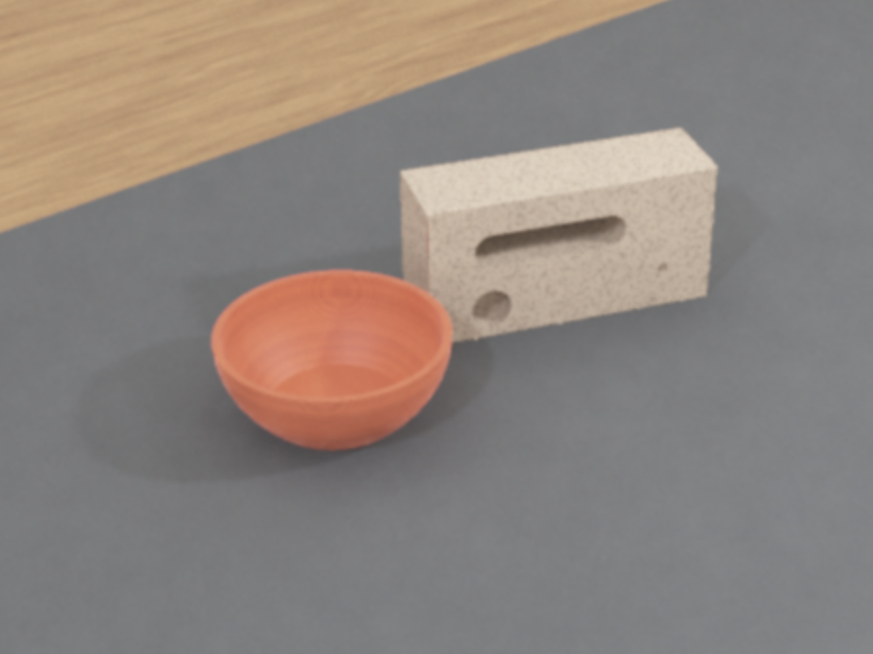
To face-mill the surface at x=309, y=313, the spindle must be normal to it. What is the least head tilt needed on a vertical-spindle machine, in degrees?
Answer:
Approx. 67°
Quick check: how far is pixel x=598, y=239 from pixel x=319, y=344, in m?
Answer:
Approx. 0.121 m
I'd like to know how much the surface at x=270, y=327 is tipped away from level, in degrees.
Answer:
Approx. 67°
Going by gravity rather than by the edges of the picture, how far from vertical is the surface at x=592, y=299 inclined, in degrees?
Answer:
Approx. 0°
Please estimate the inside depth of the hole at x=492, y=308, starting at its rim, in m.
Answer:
Approx. 0.009 m
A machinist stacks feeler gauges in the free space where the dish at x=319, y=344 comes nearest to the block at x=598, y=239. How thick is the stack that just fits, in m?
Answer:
Approx. 0.010 m
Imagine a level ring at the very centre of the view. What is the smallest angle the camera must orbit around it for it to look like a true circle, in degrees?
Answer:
Approx. 57°
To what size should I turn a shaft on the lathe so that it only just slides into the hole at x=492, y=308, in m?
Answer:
Approx. 0.017 m
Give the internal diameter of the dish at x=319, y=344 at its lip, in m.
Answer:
Approx. 0.083 m
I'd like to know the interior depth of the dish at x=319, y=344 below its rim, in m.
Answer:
Approx. 0.032 m
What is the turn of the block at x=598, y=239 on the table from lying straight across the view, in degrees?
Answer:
Approx. 17°
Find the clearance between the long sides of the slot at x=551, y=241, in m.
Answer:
Approx. 0.015 m
